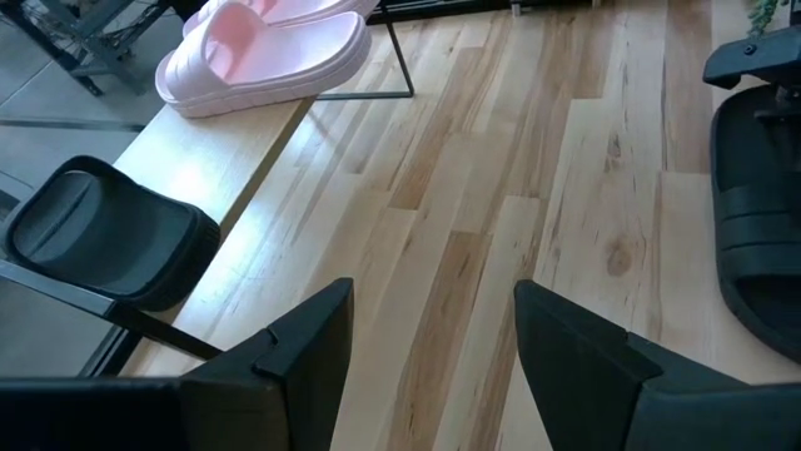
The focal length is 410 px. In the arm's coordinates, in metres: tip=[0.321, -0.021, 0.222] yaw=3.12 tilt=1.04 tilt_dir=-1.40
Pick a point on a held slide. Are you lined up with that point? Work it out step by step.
Held slide: at (757, 214)
Where the gripper would land if lowered straight down: (522, 449)
Error right in the picture: about 0.185 m
Error up in the picture: about 0.125 m
Picture right, in the arm's axes = (cos(yaw), sin(yaw)) = (cos(3.12), sin(3.12)) = (-1.000, 0.022)
Picture up, in the arm's axes = (-sin(yaw), cos(yaw)) = (-0.022, -1.000)
Move = error right * picture right + error up * picture up = 0.185 * (-1.000, 0.022) + 0.125 * (-0.022, -1.000) = (-0.188, -0.121) m
New position = tip + move = (0.321, -0.021) + (-0.188, -0.121) = (0.133, -0.142) m
Length of the move = sqrt((-0.188)^2 + (-0.121)^2) = 0.224 m
Lined up (within 0.02 m)? 0.224 >= 0.02, so no
